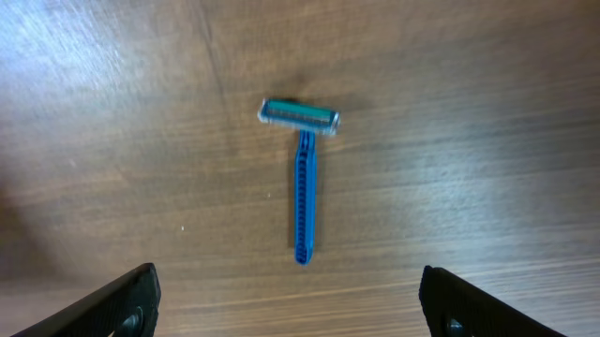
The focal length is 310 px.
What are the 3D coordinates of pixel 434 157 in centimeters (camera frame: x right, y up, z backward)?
(8.1, 0.6, -18.0)

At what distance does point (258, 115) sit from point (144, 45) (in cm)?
6.5

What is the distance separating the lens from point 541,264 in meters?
0.223

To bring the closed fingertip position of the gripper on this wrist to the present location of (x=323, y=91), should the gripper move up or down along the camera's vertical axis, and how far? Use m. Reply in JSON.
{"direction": "up", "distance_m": 0.075}

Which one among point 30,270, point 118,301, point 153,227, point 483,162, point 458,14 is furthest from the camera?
point 30,270

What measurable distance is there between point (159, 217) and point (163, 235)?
0.051ft

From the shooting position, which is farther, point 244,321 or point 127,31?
point 244,321

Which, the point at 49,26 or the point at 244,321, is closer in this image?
the point at 49,26

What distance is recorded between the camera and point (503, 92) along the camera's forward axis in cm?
16.0

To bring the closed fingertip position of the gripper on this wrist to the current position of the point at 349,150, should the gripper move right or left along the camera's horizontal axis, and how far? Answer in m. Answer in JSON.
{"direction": "right", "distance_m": 0.031}

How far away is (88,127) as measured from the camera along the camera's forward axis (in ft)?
0.560

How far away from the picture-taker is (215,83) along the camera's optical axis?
0.519 feet

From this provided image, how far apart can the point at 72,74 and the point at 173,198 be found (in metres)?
0.087

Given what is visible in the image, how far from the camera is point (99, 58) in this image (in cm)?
15.2

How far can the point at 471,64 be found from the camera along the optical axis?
0.153 metres

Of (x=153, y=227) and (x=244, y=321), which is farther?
(x=244, y=321)

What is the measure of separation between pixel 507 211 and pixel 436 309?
0.151 meters

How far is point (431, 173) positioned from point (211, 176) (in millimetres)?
135

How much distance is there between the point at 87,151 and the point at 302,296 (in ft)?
0.594

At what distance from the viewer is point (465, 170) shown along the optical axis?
0.604ft

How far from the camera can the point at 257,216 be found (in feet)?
0.663

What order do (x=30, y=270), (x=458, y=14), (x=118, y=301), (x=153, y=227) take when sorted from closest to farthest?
(x=118, y=301) < (x=458, y=14) < (x=153, y=227) < (x=30, y=270)

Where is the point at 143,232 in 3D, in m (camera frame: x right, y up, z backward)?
(-0.106, -0.045, -0.209)

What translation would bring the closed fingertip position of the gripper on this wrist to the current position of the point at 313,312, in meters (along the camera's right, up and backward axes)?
(0.014, -0.085, -0.156)

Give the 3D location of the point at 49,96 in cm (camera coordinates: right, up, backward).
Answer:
(-13.4, 3.8, -16.2)

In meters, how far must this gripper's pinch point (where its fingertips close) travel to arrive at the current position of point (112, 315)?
0.049

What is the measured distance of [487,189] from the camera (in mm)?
191
